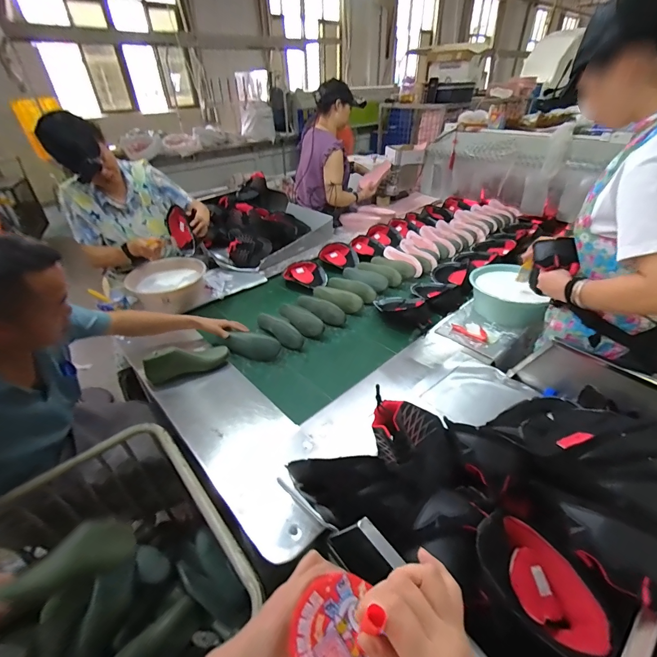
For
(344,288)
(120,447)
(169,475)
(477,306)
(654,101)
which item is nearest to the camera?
(654,101)

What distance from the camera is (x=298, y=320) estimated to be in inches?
51.22

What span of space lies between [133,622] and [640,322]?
4.776 ft

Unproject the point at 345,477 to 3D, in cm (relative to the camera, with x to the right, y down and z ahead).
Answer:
(3.1, 27.5, 62.4)

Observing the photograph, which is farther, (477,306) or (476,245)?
(476,245)

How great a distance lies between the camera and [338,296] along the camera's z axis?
1418 millimetres

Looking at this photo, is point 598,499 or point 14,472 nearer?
point 598,499

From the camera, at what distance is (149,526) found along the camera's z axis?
104.6 cm

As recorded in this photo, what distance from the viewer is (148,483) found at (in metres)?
1.039

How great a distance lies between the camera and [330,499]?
63.5cm

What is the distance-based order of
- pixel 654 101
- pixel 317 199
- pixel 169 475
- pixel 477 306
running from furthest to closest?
pixel 317 199 → pixel 477 306 → pixel 169 475 → pixel 654 101

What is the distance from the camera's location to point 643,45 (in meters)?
0.620

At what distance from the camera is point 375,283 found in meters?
1.548

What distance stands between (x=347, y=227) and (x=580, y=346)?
1.589 meters

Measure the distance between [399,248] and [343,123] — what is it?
2.638ft

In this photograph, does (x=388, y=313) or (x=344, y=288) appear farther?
(x=344, y=288)

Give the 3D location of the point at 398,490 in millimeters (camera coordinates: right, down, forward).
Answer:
(120, 276, 575)

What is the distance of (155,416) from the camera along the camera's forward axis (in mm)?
1180

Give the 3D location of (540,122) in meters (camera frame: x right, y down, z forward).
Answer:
(1.393, -1.348, 2.217)

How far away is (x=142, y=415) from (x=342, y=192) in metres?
1.563

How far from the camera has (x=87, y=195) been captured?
4.138 feet

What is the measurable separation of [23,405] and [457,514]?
994 mm

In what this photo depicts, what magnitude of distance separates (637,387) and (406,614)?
2.838 feet
